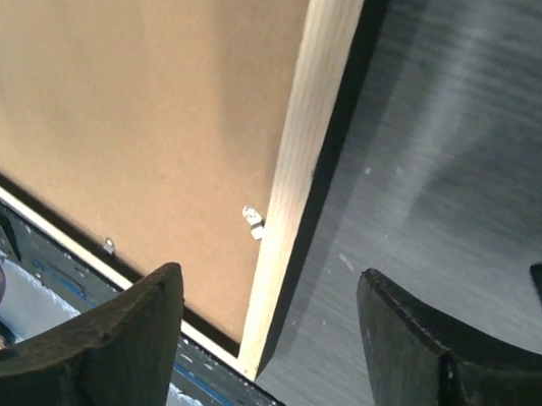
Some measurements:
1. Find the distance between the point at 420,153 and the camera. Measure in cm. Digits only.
14.3
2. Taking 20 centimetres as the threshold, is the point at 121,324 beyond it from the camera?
no
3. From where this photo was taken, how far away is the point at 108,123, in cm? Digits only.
21.7
